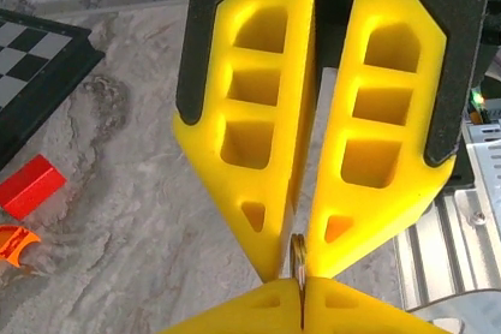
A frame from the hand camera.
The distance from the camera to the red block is 0.47 m.
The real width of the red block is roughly 0.04 m.
